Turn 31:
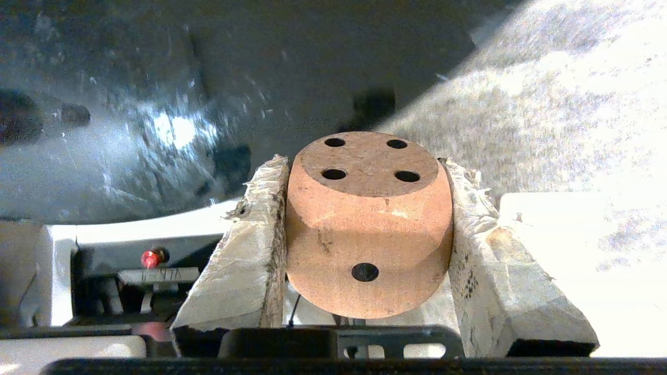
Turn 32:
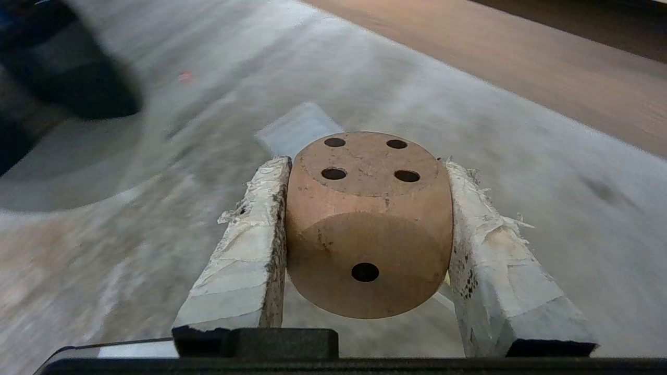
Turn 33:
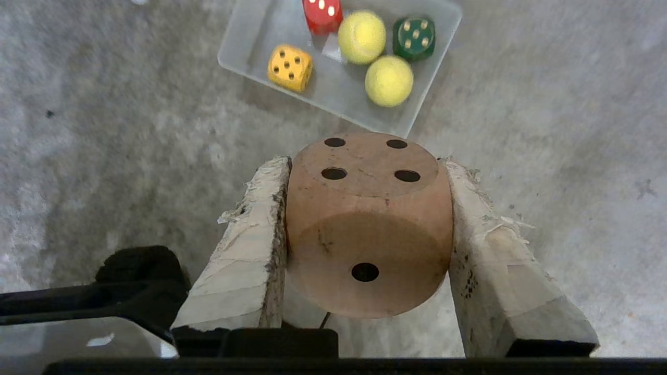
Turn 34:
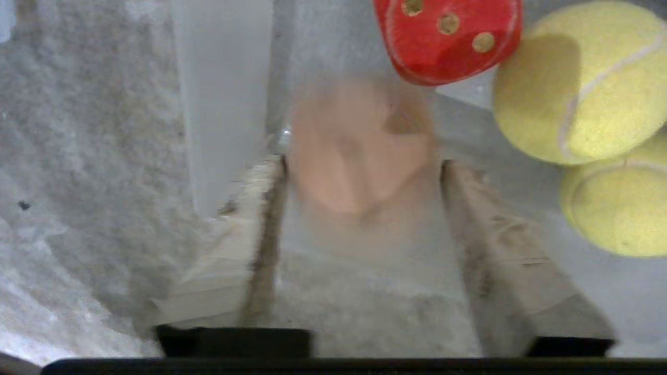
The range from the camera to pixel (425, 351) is 36.7 centimetres.
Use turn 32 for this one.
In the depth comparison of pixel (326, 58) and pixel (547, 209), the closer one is pixel (547, 209).
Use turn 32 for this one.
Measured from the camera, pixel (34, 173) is 100.1 centimetres away.
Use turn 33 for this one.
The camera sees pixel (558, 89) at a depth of 47.5 centimetres.
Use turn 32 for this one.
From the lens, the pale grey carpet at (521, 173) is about 75.5 centimetres away.
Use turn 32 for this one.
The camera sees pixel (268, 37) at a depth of 117.0 centimetres.
